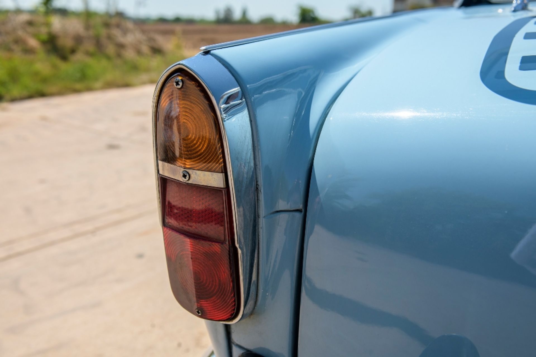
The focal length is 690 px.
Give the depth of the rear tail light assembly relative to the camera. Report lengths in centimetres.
67.0 centimetres or so.
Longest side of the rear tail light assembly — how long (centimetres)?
Maybe 24.5 centimetres.
